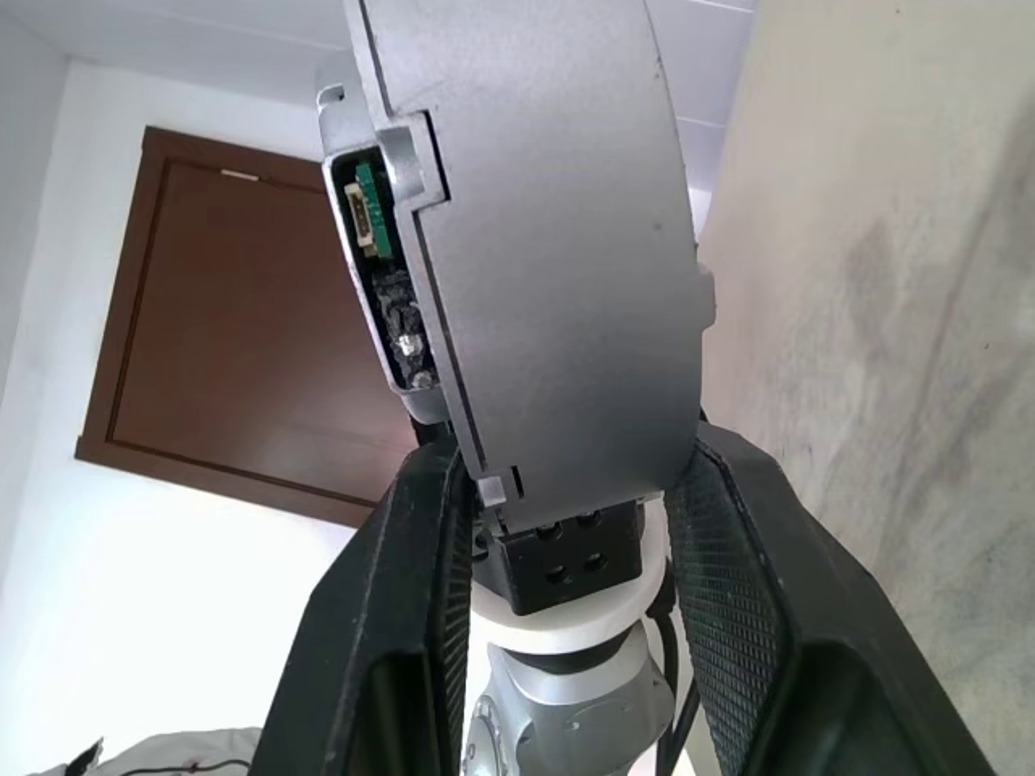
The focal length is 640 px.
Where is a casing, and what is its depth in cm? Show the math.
Pixel: (550, 243)
Opposite edges: (409, 271), (690, 207)
Size in the image = sqrt((690 - 409)**2 + (271 - 207)**2) = 288 px
Real size ~ 3.3 cm
Distance = focal length * real size / size in the image = 640 * 3.3 / 288 = 7.3 cm
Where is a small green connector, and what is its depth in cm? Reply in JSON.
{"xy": [364, 201], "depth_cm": 9.0}
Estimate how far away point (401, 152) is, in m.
0.07
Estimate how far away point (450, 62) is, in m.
0.07
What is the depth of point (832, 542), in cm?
6.7
